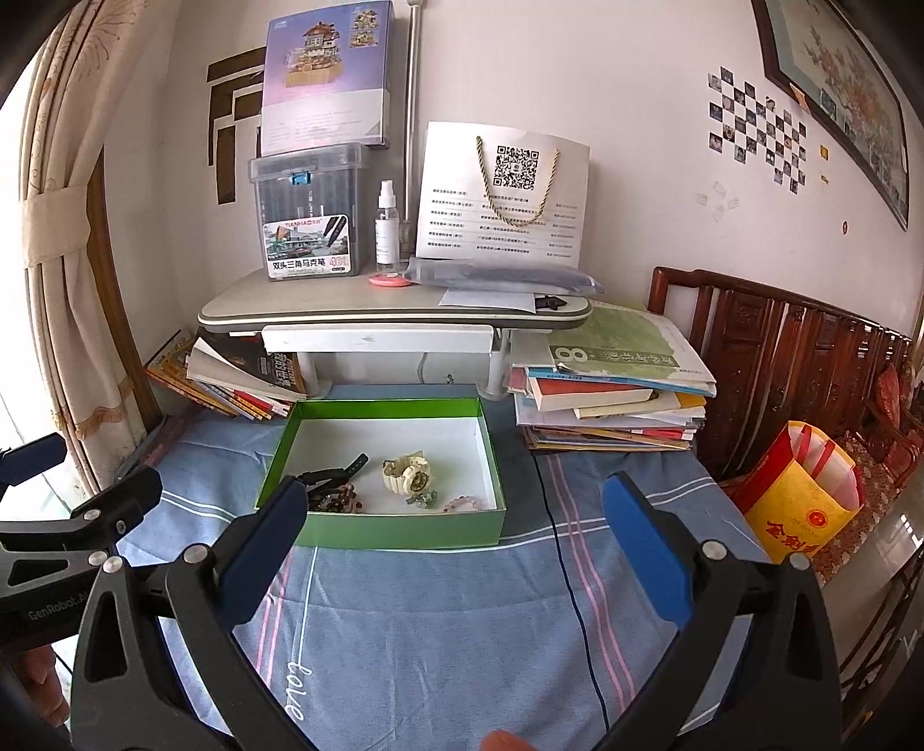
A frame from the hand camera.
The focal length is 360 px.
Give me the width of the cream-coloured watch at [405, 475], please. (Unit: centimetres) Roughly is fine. Approximately 6 centimetres.
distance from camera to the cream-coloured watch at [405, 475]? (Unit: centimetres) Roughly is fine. About 43 centimetres.
